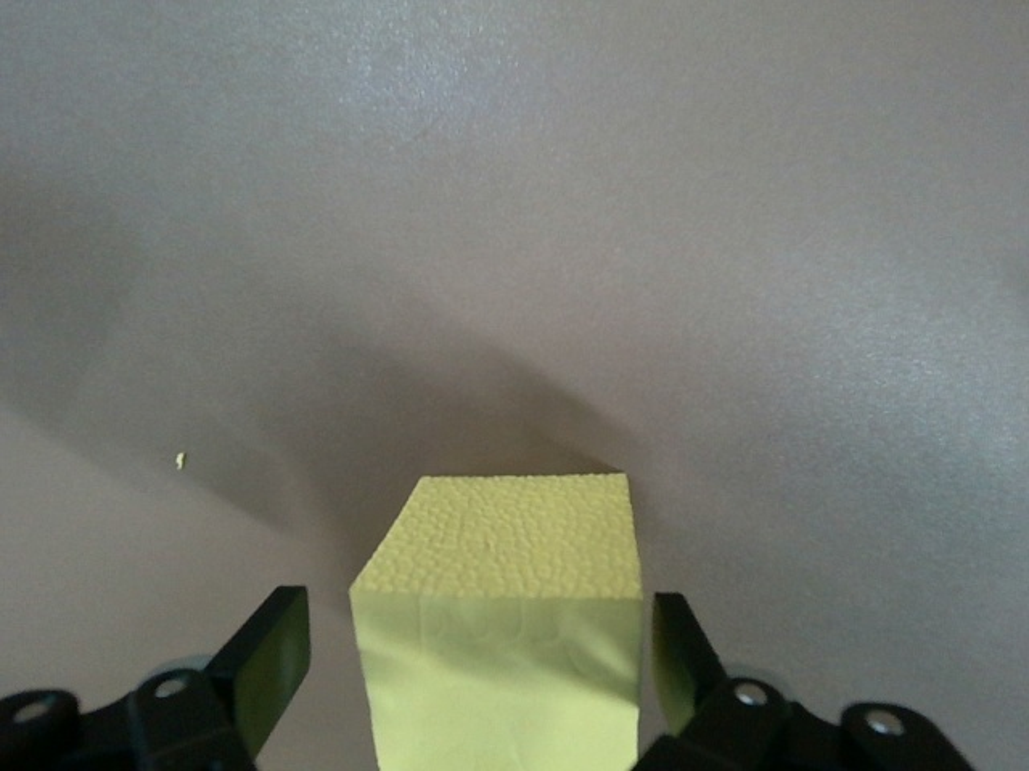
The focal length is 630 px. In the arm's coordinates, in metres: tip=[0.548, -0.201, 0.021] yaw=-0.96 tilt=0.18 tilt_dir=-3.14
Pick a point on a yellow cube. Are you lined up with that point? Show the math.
Yellow cube: at (502, 587)
Where the gripper would land: (480, 627)
Error right in the picture ≈ 0.010 m
Error up in the picture ≈ 0.030 m
Picture right, in the arm's axes = (cos(yaw), sin(yaw)) = (cos(-0.96), sin(-0.96)) = (0.574, -0.819)
Picture up, in the arm's axes = (-sin(yaw), cos(yaw)) = (0.819, 0.574)
Move = error right * picture right + error up * picture up = 0.010 * (0.574, -0.819) + 0.030 * (0.819, 0.574) = (0.030, 0.009) m
Goal = tip + move = (0.548, -0.201) + (0.030, 0.009) = (0.578, -0.192) m
Length of the move = sqrt(0.030^2 + 0.009^2) = 0.031 m
Lined up (within 0.02 m)? 0.031 >= 0.02, so no
